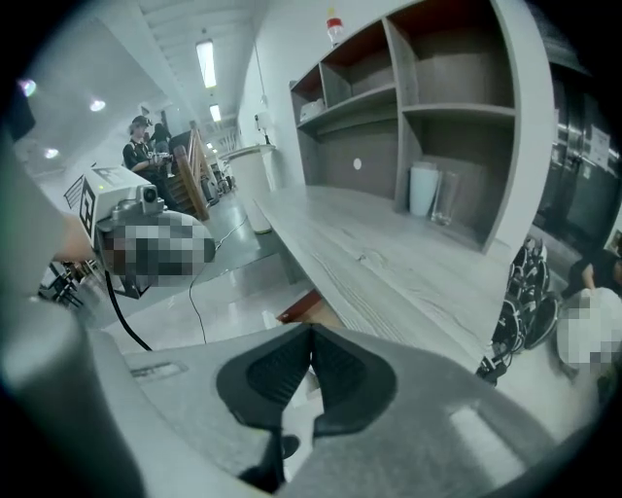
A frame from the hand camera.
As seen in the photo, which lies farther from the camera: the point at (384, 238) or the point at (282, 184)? Farther: the point at (282, 184)
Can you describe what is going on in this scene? A gripper with dark fingers is in front of a desk with a pale wood-grain top and grey shelves above it, in a bright indoor space. Another device with a camera is on the left, and a person in a cap stands in the background. Someone else is partly visible at the right edge, near a pile of dark items.
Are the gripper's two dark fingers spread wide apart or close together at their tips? Their tips are close together.
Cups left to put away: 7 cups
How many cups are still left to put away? There are 7 cups left to put away.
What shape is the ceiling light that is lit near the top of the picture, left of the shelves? It is a long, thin rectangle.
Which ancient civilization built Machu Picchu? Machu Picchu was built by the Inca.
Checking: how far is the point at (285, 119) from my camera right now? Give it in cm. I'd say 95.2 centimeters.
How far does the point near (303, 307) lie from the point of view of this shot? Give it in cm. I'd estimate 34.3 centimeters.
